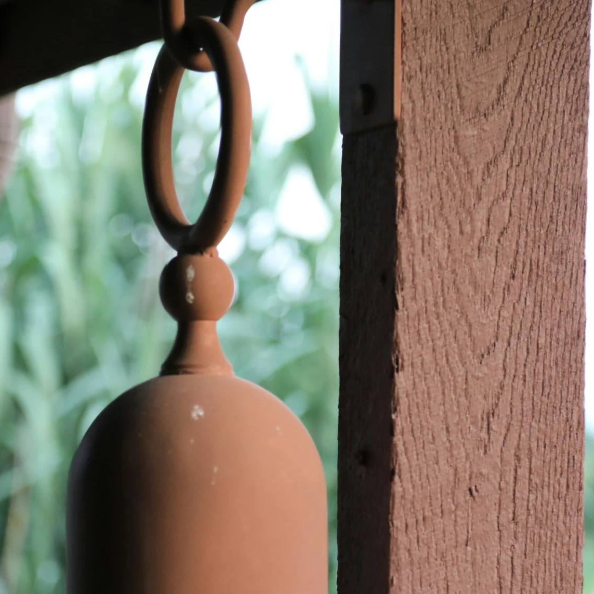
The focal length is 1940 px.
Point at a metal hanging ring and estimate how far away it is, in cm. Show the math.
Pixel: (227, 150)
Edges: (186, 250), (208, 18)
Size in pixels = √((208 - 186)² + (250 - 18)²) = 233 px
True size ≈ 13.1 cm
Distance from the camera = focal length × true size / size in pixels = 1940 × 13.1 / 233 = 109.1 cm
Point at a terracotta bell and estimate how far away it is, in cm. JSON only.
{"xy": [198, 540], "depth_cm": 105.9}
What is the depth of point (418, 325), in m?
1.12
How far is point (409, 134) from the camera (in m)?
1.12
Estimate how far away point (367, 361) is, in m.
1.12
